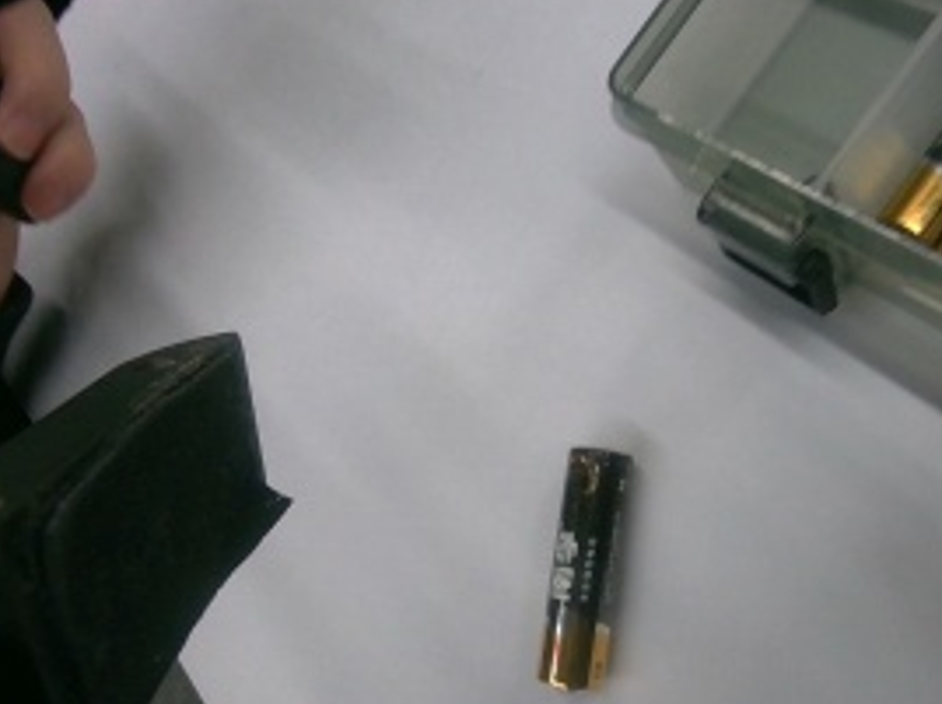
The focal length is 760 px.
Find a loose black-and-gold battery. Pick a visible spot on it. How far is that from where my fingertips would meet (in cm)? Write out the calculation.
Where the fingertips would meet: pixel (640, 415), depth ≈ 11.2 cm
Loose black-and-gold battery: pixel (583, 565), depth ≈ 15.7 cm
Forward = object depth − fingertip depth = 15.7 − 11.2 = 4.5 cm
Right of the fingertips ≈ -0.8 cm
Down from the fingertips ≈ 3.4 cm
Total distance = √(forward² + right² + down²) = √(4.5² + (-0.8)² + 3.4²) = 5.7 cm
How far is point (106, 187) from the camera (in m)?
0.28
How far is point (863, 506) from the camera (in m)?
0.15
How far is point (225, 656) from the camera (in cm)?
20.8
